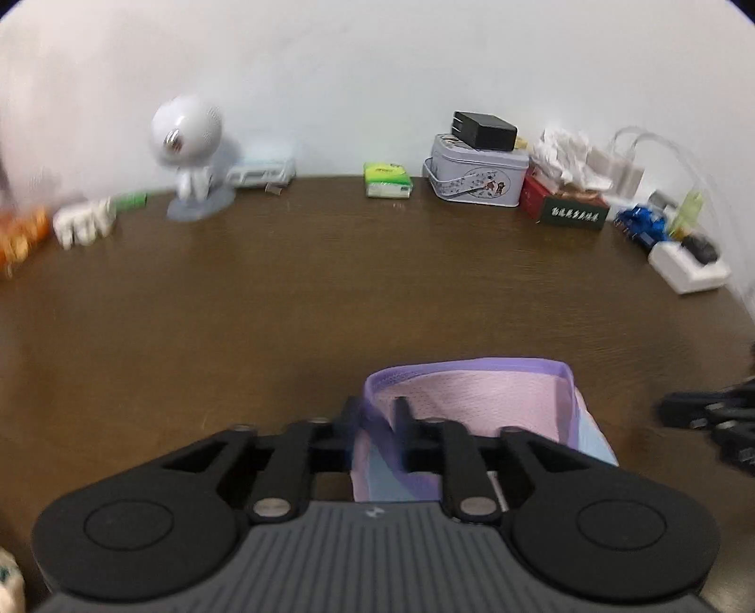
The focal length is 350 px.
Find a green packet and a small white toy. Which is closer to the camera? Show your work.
Green packet: at (383, 179), depth ≈ 35.8 cm
Small white toy: at (93, 220), depth ≈ 30.3 cm
Compare the depths: 30.3 < 35.8
Closer to the camera: small white toy
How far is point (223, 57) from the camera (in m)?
0.30
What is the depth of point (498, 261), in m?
0.29
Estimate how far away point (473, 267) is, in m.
0.28
